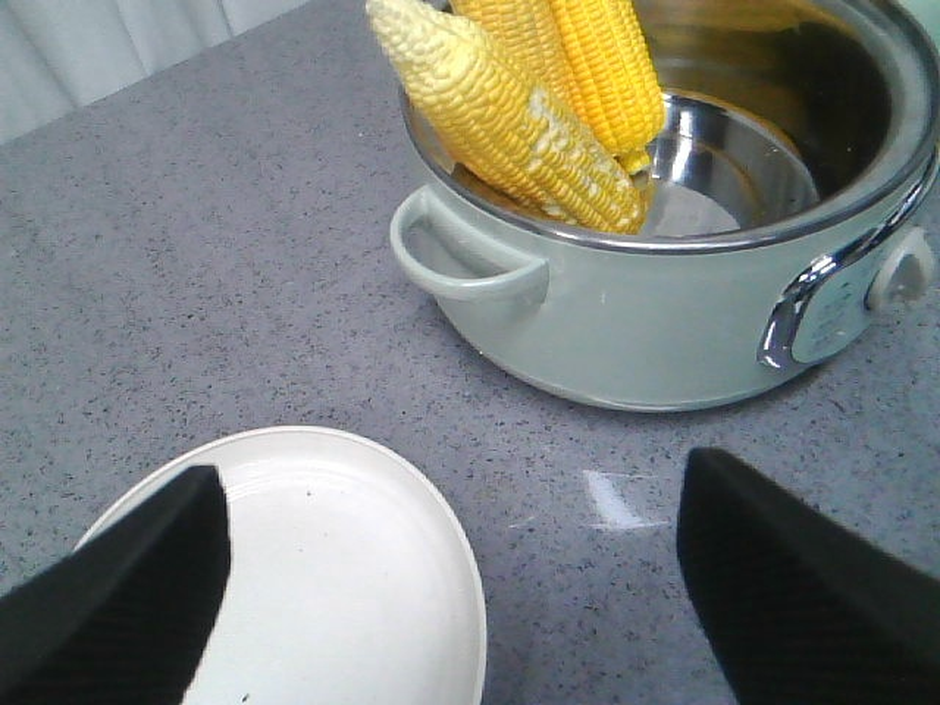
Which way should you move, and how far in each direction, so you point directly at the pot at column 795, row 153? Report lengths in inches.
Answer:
7.3 right, then 0.5 up
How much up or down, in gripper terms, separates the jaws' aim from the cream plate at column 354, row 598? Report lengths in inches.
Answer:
6.4 down
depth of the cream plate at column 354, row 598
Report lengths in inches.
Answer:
12.7
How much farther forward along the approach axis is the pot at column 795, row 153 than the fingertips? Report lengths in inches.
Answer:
11.4
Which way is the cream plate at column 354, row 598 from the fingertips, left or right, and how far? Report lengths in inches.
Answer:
1.6 left
